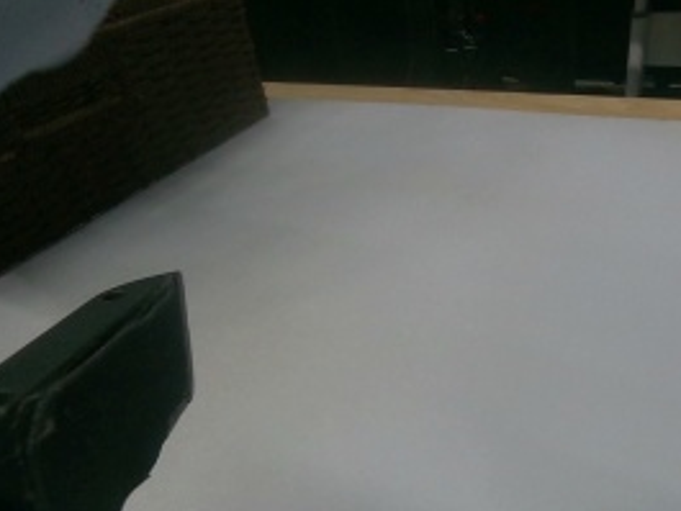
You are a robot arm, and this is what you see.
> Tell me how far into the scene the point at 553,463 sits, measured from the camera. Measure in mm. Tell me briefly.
The point at 553,463 appears at a camera distance of 194mm.
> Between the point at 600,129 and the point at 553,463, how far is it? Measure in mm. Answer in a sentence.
The segment joining the point at 553,463 and the point at 600,129 has a length of 298mm.
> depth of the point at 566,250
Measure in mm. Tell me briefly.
The point at 566,250 appears at a camera distance of 293mm.
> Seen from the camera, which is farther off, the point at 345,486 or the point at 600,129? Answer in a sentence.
Of the point at 345,486 and the point at 600,129, the one farther from the camera is the point at 600,129.
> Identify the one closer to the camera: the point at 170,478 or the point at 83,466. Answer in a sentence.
Of the two, the point at 170,478 and the point at 83,466, the one nearest the camera is the point at 83,466.
